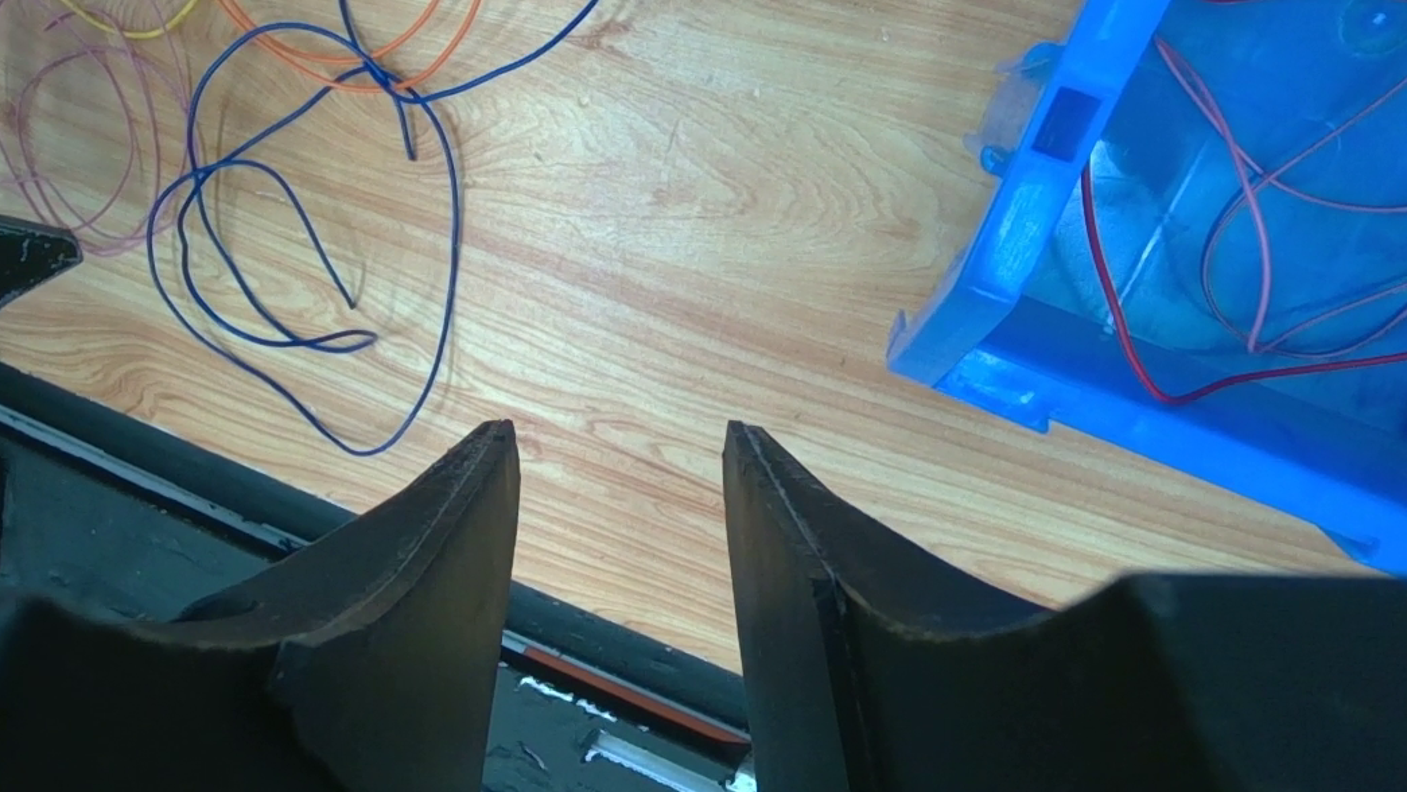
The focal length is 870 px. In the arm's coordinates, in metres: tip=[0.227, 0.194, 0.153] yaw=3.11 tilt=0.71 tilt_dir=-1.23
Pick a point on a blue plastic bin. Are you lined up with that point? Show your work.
Blue plastic bin: pixel (1347, 447)
Going straight down, the gripper lands at: (755, 297)
Gap right in the picture ≈ 0.153 m
Gap up in the picture ≈ -0.025 m
Picture right, in the arm's axes = (cos(yaw), sin(yaw)) = (cos(3.11), sin(3.11)) = (-1.000, 0.032)
Picture up, in the arm's axes = (-sin(yaw), cos(yaw)) = (-0.032, -1.000)
Move = gap right × picture right + gap up × picture up = 0.153 × (-1.000, 0.032) + (-0.025) × (-0.032, -1.000) = (-0.152, 0.030) m
Target = tip + move = (0.227, 0.194) + (-0.152, 0.030) = (0.075, 0.224) m
Length of the move = √((-0.152)² + 0.030²) = 0.155 m
Lined up (within 0.02 m)? 0.155 ≥ 0.02, so no
